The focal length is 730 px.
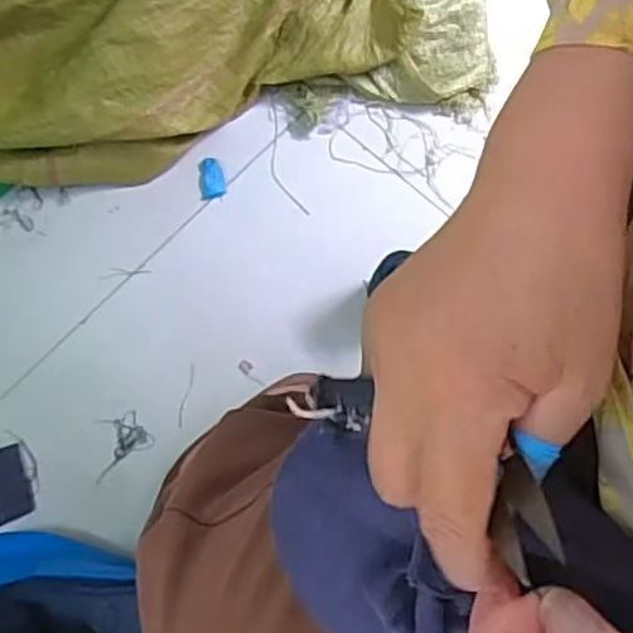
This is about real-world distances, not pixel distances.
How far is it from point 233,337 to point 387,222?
225mm

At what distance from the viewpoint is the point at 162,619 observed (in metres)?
0.34

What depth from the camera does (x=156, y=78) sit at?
2.700 ft

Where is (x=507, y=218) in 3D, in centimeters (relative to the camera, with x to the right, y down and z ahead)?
(6.0, -3.1, 22.5)

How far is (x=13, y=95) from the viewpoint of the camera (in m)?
0.82

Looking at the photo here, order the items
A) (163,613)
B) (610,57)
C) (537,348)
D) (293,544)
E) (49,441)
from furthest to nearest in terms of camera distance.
(49,441), (163,613), (293,544), (610,57), (537,348)

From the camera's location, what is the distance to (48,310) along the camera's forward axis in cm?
85.8

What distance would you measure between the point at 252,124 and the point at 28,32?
27.4 cm

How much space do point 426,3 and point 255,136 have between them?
27.1 cm

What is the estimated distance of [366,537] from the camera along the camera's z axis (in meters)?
0.28

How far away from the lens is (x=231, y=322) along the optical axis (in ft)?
2.77

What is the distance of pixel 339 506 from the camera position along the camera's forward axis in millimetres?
282

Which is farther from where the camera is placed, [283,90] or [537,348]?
[283,90]

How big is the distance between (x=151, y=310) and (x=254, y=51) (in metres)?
0.34

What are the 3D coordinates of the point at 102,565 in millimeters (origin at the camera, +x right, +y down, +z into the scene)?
(-202, 234, 712)

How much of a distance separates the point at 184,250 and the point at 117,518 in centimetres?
30.5

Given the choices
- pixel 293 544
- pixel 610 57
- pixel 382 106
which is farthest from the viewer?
pixel 382 106

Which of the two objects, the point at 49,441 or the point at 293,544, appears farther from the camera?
the point at 49,441

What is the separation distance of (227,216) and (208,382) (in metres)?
0.20

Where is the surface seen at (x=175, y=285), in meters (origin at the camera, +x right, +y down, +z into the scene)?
(-0.163, -0.038, 0.853)

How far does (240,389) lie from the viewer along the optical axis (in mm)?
818

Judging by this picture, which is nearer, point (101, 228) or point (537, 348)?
point (537, 348)

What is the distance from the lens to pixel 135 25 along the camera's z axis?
794mm
